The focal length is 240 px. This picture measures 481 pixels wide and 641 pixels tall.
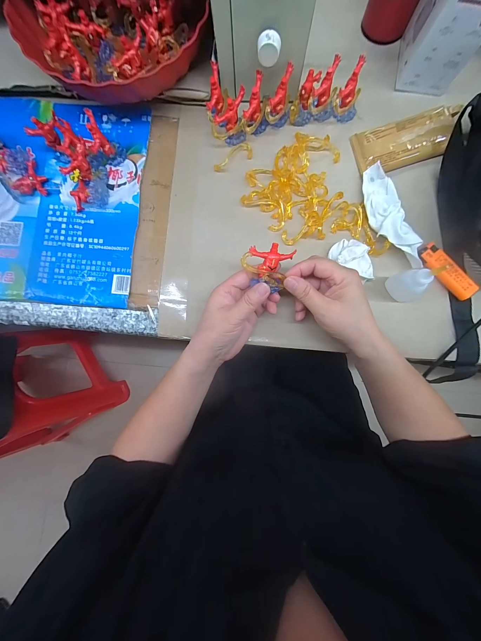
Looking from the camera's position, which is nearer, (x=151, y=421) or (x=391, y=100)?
(x=151, y=421)

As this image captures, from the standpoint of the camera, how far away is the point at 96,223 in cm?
33.1

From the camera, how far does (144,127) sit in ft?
1.114

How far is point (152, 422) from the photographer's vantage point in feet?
0.958

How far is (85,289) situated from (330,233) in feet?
1.114

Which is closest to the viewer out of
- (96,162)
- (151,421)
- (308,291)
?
(308,291)

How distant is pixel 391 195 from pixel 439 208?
6.5 cm

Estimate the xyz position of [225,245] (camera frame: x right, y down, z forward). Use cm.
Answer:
(-2.0, -10.2, 32.1)

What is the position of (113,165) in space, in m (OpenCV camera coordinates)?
(-0.179, -0.218, 0.334)

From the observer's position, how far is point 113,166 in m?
0.334

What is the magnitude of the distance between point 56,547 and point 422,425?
37.8 cm

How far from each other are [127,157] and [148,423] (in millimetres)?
363

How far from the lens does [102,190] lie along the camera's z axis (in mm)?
318

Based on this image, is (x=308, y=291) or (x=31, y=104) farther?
(x=31, y=104)

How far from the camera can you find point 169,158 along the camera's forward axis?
337 millimetres

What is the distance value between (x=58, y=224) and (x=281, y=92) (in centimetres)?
34.2

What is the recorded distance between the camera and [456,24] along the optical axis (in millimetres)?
260

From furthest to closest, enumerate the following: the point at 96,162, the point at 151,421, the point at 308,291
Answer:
the point at 96,162 > the point at 151,421 > the point at 308,291

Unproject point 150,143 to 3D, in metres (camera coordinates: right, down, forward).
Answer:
(-0.129, -0.253, 0.338)

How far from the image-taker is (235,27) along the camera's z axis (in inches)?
10.25

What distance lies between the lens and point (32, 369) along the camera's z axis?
43.00 inches

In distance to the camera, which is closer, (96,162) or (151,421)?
(151,421)

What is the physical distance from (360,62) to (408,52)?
8.2cm
